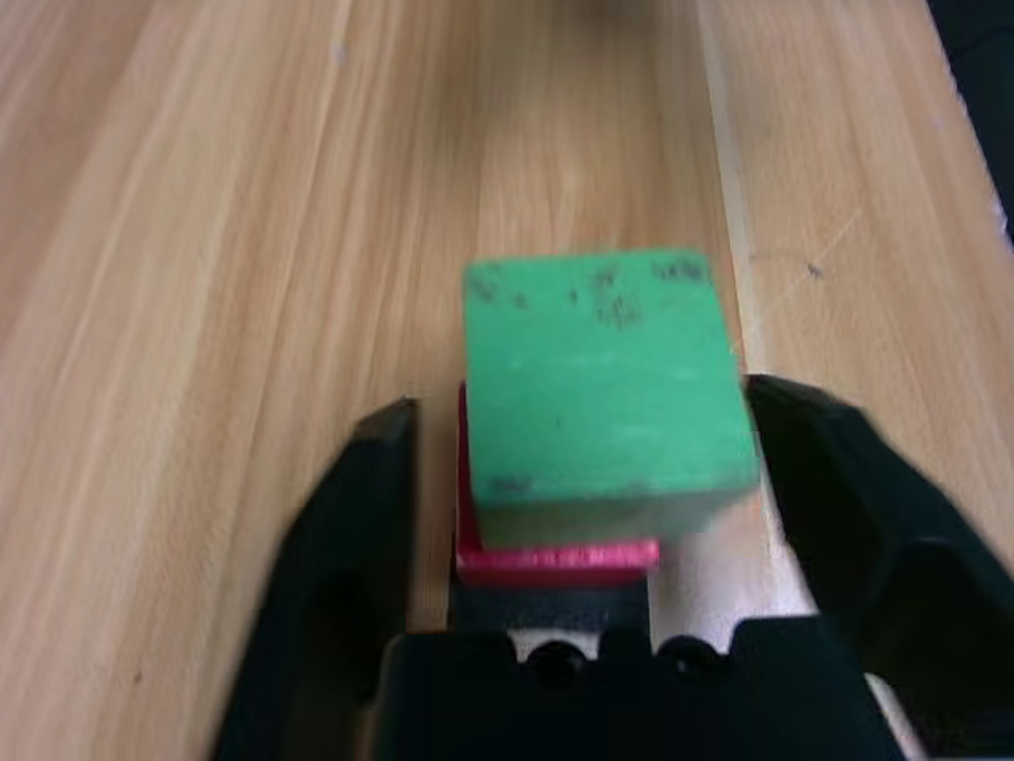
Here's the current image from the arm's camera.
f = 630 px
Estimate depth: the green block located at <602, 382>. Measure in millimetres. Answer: 106 mm
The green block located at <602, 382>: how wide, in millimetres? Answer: 46 mm
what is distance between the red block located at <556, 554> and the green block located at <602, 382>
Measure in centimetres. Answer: 4 cm
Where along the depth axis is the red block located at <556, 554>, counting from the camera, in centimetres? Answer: 12 cm
